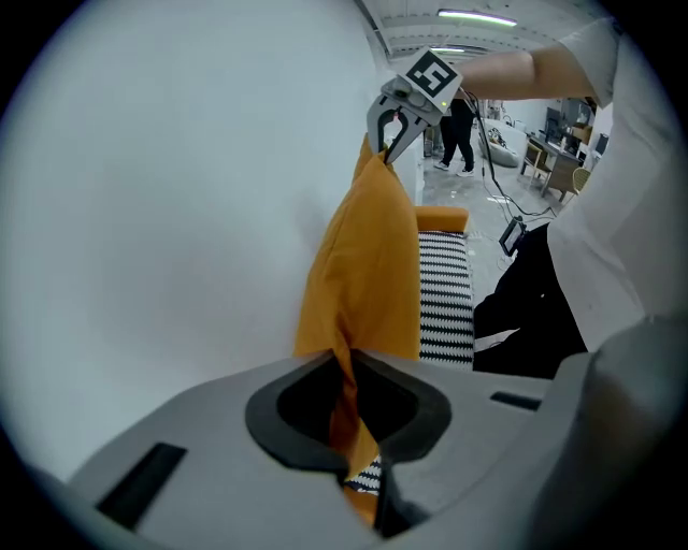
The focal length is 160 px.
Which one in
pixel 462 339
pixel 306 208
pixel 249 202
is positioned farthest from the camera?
pixel 462 339

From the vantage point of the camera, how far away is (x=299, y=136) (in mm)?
403

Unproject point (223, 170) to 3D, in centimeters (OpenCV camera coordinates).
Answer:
(-22.7, -19.6, 23.7)

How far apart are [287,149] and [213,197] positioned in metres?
0.26

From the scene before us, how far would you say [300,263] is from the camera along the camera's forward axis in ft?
1.62

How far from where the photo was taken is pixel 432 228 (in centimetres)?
98.0

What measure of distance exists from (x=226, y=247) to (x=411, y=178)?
1348 mm

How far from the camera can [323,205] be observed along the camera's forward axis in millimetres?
574

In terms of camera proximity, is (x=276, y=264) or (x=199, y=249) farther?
(x=276, y=264)

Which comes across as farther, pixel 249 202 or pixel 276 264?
pixel 276 264

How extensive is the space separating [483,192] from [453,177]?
0.54m

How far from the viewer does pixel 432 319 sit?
71.3 centimetres

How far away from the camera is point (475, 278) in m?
1.12

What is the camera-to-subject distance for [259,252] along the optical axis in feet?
1.15

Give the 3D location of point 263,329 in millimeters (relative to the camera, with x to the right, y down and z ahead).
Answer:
(-199, 144, 376)

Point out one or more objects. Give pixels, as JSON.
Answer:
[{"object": "trousers", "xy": [527, 313]}]

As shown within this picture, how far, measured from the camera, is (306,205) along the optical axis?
1.605 feet

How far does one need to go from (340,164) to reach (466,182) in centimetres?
233.6
